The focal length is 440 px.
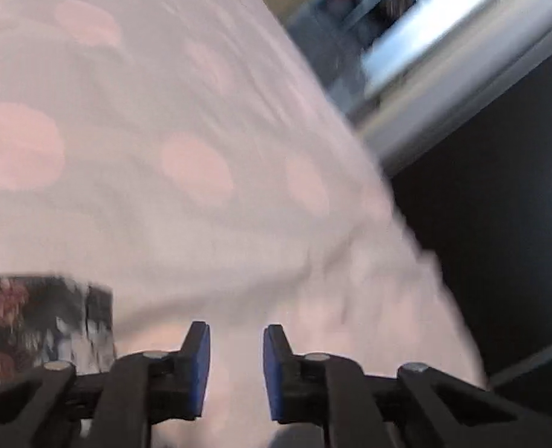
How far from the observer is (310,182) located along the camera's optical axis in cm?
47.0

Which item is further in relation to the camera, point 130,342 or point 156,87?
point 156,87

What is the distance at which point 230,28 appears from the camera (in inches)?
22.50

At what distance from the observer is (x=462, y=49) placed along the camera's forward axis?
1407mm

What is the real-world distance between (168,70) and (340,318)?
0.277 metres

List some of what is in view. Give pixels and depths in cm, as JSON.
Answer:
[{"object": "spotted bedding", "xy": [18, 75], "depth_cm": 26.9}]

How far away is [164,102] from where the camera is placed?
37.1 centimetres

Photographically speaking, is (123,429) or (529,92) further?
(529,92)

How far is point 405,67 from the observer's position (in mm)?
2577

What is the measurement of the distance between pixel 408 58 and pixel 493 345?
1.867 metres

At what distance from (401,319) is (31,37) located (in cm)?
43.7

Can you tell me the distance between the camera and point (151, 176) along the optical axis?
311 millimetres

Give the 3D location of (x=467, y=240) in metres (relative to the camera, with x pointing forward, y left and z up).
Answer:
(1.432, -0.650, -0.057)

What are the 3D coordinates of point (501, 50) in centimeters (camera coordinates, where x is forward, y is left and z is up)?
(130.4, -76.9, 57.9)

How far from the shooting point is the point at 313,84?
655mm

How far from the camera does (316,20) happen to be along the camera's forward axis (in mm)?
3168

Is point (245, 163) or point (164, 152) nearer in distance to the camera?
point (164, 152)

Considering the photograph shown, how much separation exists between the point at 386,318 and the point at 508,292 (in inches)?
43.46
